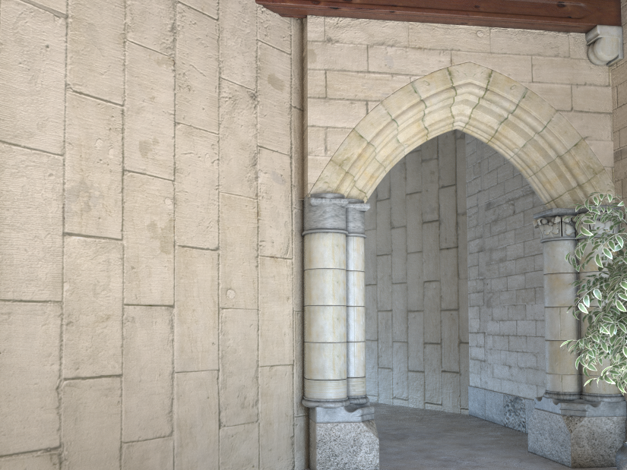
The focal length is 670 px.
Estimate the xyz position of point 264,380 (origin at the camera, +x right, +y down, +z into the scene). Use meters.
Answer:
(-0.30, 0.89, 4.04)

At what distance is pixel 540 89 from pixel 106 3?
2876 millimetres

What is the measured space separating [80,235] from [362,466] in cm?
221

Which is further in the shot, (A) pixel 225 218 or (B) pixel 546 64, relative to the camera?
(B) pixel 546 64

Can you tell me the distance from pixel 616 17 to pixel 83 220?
3.75 meters

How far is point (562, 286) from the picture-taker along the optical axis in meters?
4.67

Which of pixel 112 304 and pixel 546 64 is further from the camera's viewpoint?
pixel 546 64

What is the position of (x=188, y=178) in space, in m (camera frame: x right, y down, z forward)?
(-0.69, -0.31, 3.72)

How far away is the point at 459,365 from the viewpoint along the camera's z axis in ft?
23.2

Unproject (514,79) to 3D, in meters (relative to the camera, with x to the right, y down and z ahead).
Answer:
(1.36, -1.04, 4.67)

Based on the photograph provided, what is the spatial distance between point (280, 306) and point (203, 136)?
1154mm

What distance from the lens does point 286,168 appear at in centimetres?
439

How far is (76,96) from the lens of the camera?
10.5 feet

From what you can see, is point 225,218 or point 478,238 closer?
point 225,218

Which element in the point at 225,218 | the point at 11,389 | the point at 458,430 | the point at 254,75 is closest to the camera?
the point at 11,389

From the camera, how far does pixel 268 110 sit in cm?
430

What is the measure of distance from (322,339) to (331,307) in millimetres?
211

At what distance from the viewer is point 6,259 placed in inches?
112

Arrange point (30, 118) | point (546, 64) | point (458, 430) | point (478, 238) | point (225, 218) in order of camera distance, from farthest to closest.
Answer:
1. point (478, 238)
2. point (458, 430)
3. point (546, 64)
4. point (225, 218)
5. point (30, 118)

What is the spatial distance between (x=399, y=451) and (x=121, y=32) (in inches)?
133

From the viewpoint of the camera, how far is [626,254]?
11.3ft

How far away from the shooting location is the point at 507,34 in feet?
15.4

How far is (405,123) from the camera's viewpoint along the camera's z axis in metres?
4.57
